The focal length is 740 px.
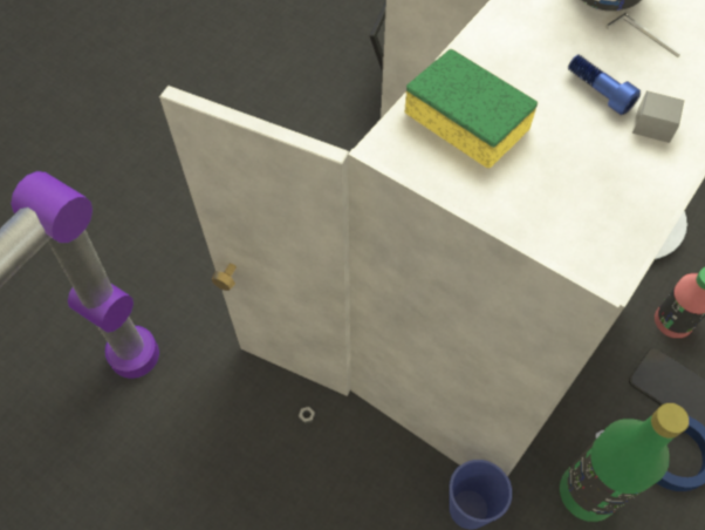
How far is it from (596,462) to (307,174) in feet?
1.585

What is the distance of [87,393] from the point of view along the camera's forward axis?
1060 millimetres

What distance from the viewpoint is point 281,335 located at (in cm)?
97.6

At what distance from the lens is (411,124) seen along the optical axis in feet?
2.037

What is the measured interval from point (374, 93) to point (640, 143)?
2.606 ft

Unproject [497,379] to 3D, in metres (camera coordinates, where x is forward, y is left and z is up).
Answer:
(0.742, -0.144, -0.114)

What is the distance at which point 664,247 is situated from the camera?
1164 millimetres

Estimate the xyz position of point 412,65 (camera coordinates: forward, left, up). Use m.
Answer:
(0.975, -0.078, 0.260)

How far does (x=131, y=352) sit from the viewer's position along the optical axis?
103.4 centimetres

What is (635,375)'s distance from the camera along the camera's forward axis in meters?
1.064

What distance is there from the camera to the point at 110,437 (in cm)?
102.7

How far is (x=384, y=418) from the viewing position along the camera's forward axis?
1041 mm

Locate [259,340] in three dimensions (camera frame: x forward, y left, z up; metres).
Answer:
(1.029, 0.129, -0.105)

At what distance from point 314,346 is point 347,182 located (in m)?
0.366

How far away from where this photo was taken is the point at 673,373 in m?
1.066
